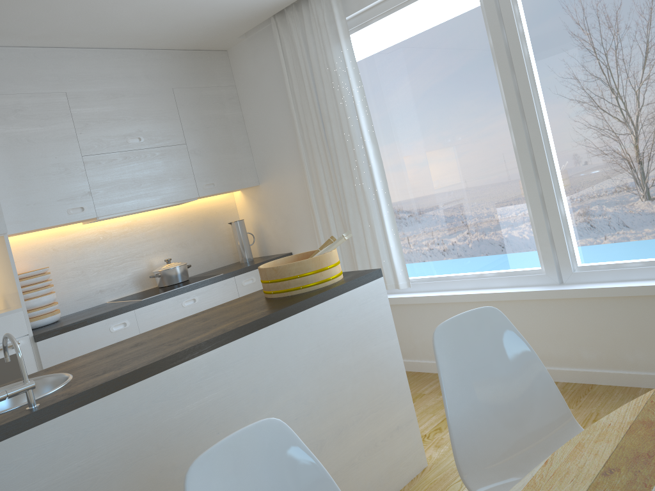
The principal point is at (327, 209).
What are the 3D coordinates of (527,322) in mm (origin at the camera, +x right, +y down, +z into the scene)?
(1161, 655, 3289)

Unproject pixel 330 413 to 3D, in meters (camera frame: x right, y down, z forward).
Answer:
(0.01, 0.82, 2.28)

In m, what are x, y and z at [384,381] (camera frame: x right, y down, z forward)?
(0.26, 0.76, 2.52)

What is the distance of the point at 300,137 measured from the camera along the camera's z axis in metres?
4.22

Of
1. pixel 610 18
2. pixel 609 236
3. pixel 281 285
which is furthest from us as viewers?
pixel 609 236

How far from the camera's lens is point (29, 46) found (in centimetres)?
361

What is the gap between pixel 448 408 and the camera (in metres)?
1.55

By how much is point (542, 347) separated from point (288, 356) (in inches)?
69.7

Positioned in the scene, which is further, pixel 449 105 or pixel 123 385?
pixel 449 105

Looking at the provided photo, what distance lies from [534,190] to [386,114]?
1139mm

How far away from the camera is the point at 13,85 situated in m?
3.52

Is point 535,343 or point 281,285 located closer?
point 281,285

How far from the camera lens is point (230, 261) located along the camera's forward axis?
4897 millimetres

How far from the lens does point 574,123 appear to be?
2991 mm

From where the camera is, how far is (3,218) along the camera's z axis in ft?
10.5

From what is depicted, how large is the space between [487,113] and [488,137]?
0.45ft

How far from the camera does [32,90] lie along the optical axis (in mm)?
3593

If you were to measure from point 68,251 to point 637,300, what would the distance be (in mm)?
3562

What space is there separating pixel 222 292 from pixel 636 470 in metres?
3.36

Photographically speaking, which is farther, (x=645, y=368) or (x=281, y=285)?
(x=645, y=368)

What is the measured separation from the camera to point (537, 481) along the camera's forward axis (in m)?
1.05

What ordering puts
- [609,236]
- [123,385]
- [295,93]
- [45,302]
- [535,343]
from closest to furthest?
[123,385] → [609,236] → [535,343] → [45,302] → [295,93]

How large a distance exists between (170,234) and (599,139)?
3.16m
